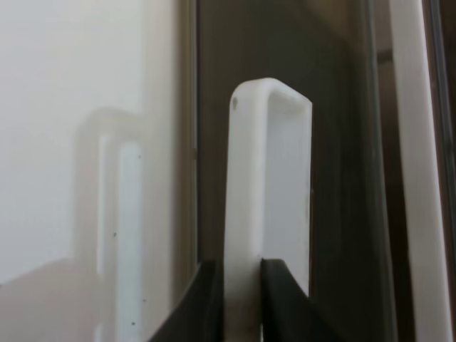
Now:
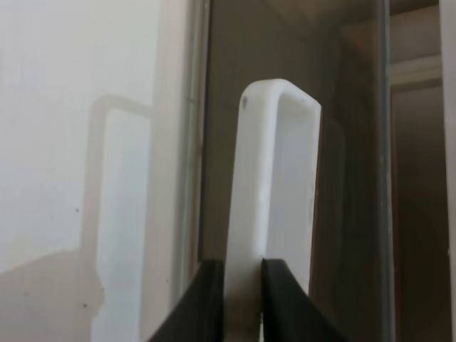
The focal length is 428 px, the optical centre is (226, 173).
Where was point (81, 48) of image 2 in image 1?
out of view
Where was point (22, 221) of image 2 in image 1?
out of view
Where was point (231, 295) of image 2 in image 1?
moved
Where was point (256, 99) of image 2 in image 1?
moved
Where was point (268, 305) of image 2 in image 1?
on the gripper
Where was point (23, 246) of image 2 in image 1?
out of view
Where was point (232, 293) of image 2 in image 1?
moved
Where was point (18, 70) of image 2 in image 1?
out of view
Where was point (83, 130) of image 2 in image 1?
out of view
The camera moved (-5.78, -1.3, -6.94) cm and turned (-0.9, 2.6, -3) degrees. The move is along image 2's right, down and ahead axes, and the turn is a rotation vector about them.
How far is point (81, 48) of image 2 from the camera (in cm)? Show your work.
Same point in image 1: out of view, so can't triangulate
Depth ≈ 14.8 cm
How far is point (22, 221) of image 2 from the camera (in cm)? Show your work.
Same point in image 1: out of view, so can't triangulate
Depth ≈ 12.8 cm
